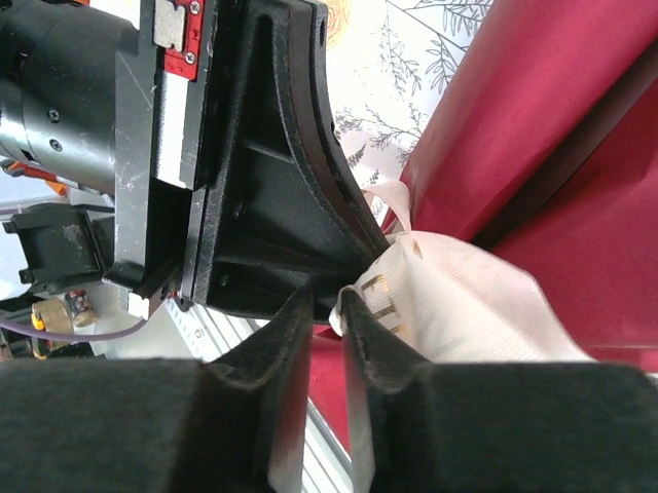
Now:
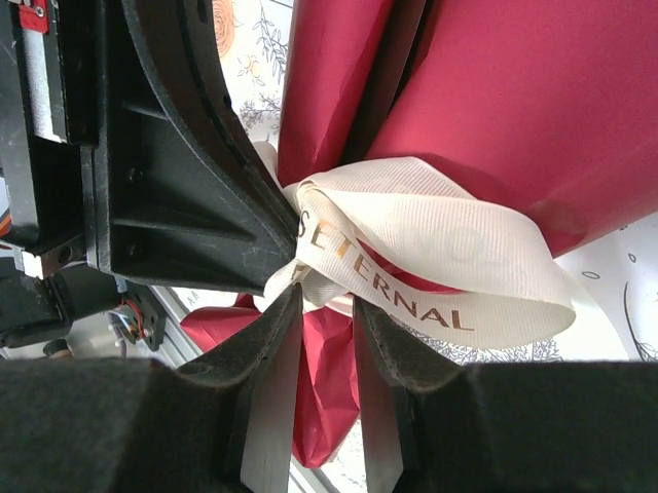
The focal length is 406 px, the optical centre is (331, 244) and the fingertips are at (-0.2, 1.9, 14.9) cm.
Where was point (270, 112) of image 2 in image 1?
[373, 124]
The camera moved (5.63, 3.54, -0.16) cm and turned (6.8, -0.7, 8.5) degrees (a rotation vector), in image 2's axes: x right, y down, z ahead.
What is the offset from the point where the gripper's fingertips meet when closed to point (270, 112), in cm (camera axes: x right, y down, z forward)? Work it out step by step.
Match in image 1: (373, 124)
Lens distortion: small
With the camera's turn undone = (373, 124) rotated by (-6.8, 0.7, -8.5) degrees = (363, 170)
Shift in x = 363 - 270 = 93 px
Pixels from centre = 363 - 331 = 32 px
Depth = (focal length × move right - pixels from centre × move ahead) / shift = (406 × 5.63 - 32 × (-0.16)) / 93 = (2285.78 - (-5.12)) / 93 = 2290.9 / 93 = 24.6 cm
Right of the camera = (x - centre x) × depth / focal length = (270 - 331) × 24.6 / 406 = -3.7 cm
Down from the camera = (y - centre y) × depth / focal length = (112 - 244) × 24.6 / 406 = -8.0 cm
From the fingertips = (right, down, depth) - fingertips = (-3.7, -8.0, 24.6) - (-0.2, 1.9, 14.9) = (-3.5, -9.9, 9.7) cm
Is that point where the fingertips would close? no
